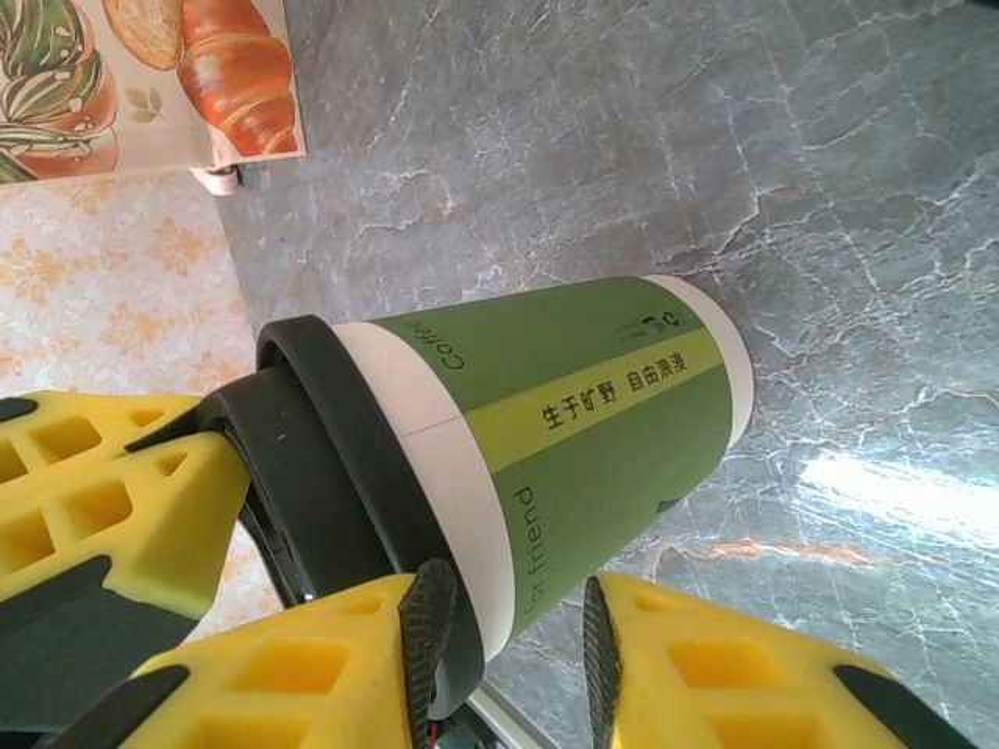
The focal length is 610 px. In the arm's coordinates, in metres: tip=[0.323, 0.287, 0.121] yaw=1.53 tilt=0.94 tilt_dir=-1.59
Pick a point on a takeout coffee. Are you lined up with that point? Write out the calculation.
Takeout coffee: pixel (601, 398)
Spot straight below the gripper: (848, 399)
Offset right in the picture ≈ -0.022 m
Offset up in the picture ≈ 0.010 m
Picture right, in the arm's axes = (cos(yaw), sin(yaw)) = (cos(1.53), sin(1.53)) = (0.041, 0.999)
Picture up, in the arm's axes = (-sin(yaw), cos(yaw)) = (-0.999, 0.041)
Move = offset right × picture right + offset up × picture up = -0.022 × (0.041, 0.999) + 0.010 × (-0.999, 0.041) = (-0.011, -0.022) m
New position = tip + move = (0.323, 0.287) + (-0.011, -0.022) = (0.312, 0.265) m
Length of the move = √((-0.011)² + (-0.022)²) = 0.025 m
Lined up (within 0.02 m)? 0.025 ≥ 0.02, so no
